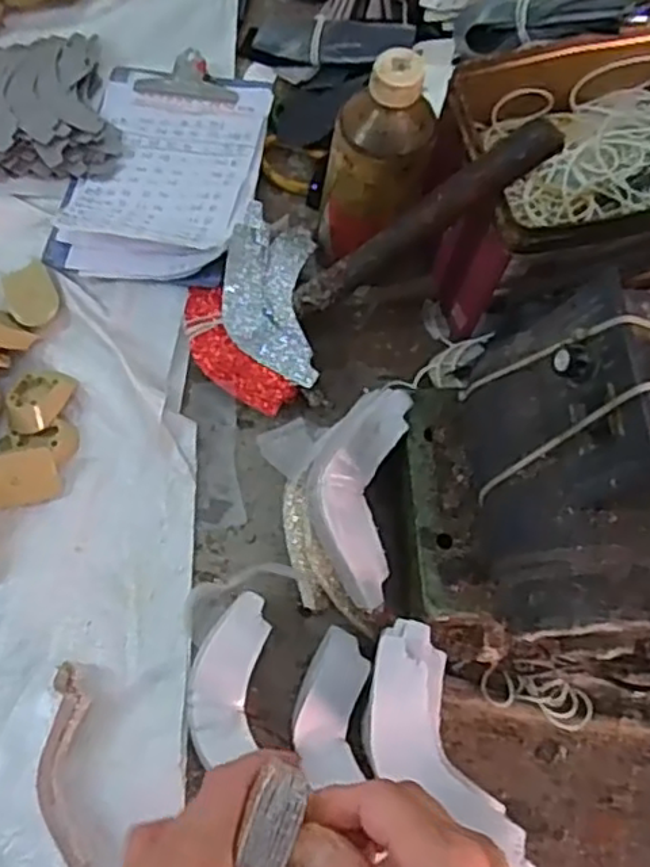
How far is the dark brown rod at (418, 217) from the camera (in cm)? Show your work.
Endpoints: (295, 309), (556, 127)
True size: about 20.5 cm
Size in pixels = sqrt((556 - 295)^2 + (309 - 127)^2) = 318 px
Focal length: about 780 px
Distance = focal length * true size / size in pixels = 780 * 20.5 / 318 = 50.3 cm
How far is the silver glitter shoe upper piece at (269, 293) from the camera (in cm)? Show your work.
Endpoints: (260, 202), (263, 366)
True size: about 12.1 cm
Size in pixels = sqrt((263 - 260)^2 + (366 - 202)^2) = 164 px
Distance = focal length * true size / size in pixels = 780 * 12.1 / 164 = 57.5 cm
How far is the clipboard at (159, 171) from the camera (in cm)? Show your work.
Endpoints: (192, 48), (104, 279)
True size: about 20.2 cm
Size in pixels = sqrt((192 - 104)^2 + (279 - 48)^2) = 247 px
Distance = focal length * true size / size in pixels = 780 * 20.2 / 247 = 63.8 cm
